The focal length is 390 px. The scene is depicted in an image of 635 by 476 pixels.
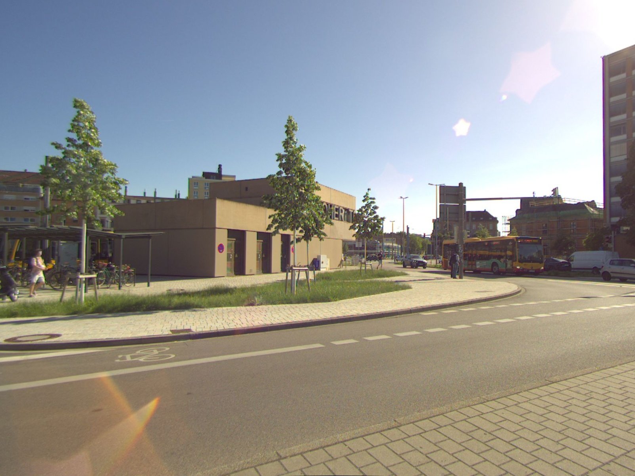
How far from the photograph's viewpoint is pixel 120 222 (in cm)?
2729

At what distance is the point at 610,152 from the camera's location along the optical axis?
69833 millimetres

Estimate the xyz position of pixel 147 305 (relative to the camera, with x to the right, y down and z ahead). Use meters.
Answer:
(-4.64, 1.79, 11.00)

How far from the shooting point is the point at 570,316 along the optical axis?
27.5ft

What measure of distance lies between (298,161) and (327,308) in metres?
6.13

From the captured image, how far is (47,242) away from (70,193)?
16125 mm

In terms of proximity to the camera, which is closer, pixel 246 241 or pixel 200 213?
pixel 200 213

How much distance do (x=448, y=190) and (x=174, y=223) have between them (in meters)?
18.0

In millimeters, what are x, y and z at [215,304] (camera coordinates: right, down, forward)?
(-2875, 1824, 11280)

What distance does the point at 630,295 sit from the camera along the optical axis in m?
12.6

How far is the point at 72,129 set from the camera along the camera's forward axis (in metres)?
11.7

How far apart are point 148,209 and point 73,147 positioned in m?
15.6

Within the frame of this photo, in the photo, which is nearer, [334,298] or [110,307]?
[110,307]

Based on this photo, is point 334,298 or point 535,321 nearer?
point 535,321

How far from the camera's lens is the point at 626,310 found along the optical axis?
9173mm

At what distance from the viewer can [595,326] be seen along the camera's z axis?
7.17 meters

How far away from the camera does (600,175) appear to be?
71092 millimetres

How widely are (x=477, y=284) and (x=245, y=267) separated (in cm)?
1495

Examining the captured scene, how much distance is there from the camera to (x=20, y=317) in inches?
370

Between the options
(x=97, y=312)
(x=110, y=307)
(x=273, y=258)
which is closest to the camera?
(x=97, y=312)

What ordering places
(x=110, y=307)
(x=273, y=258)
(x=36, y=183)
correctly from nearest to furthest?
(x=110, y=307) → (x=36, y=183) → (x=273, y=258)

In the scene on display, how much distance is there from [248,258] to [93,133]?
50.1ft

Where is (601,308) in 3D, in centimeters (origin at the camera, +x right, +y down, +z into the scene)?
(746, 177, 985)
